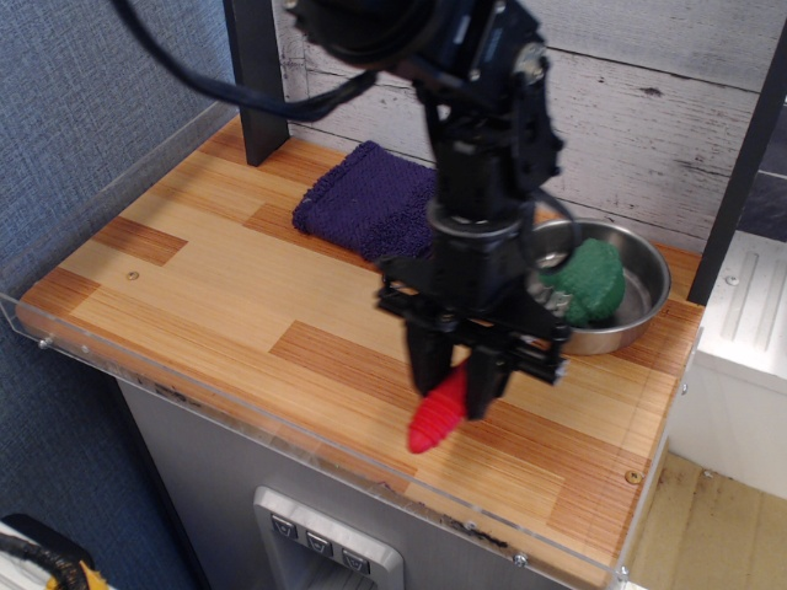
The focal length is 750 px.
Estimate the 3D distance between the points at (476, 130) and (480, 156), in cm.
1.7
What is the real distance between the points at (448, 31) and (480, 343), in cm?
15.5
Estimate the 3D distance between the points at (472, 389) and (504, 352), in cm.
3.2
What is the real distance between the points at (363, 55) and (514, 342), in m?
0.175
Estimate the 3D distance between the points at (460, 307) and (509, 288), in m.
0.028
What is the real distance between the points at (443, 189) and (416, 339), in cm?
8.7
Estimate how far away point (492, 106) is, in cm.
26.7
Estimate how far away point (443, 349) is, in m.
0.383
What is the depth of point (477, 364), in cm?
34.7
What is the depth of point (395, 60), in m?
0.237
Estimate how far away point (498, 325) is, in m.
0.343
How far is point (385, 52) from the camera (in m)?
0.204
